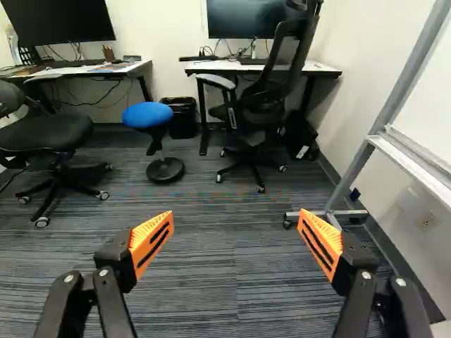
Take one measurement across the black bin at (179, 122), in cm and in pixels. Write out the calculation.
Actual span ≈ 44.8 cm
Endpoints: (178, 97), (180, 138)
Span in the image = √((180 - 178)² + (138 - 97)²) = 41 px
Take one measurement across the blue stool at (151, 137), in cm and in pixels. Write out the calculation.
Actual span ≈ 61.1 cm
Endpoints: (144, 102), (161, 182)
Span in the image = √((161 - 144)² + (182 - 102)²) = 82 px
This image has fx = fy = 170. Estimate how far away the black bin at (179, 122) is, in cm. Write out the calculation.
Distance = focal length · actual span / span in the image = 170 · 44.8 / 41 = 185.8 cm
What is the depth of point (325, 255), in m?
0.130
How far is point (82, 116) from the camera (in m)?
1.168
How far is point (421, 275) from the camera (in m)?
0.780
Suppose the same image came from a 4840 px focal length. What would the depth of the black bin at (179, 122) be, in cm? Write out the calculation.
Distance = focal length · actual span / span in the image = 4840 · 44.8 / 41 = 5288.6 cm
